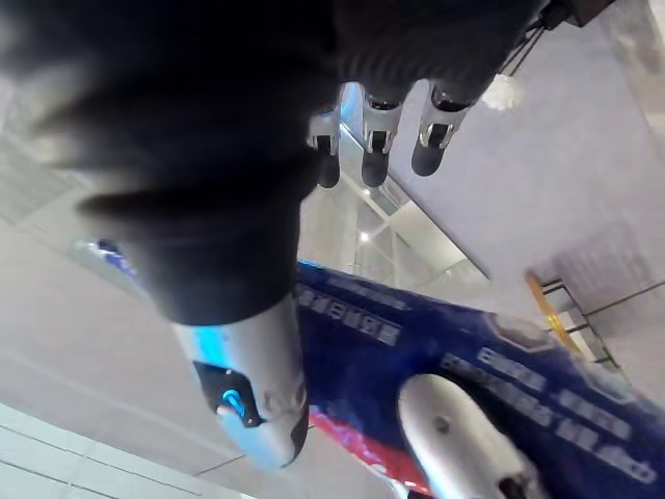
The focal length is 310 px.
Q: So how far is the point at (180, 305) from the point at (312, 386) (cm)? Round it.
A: approx. 5 cm
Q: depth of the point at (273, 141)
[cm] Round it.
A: approx. 5 cm
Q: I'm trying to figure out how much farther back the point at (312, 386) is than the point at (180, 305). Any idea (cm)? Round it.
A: approx. 3 cm
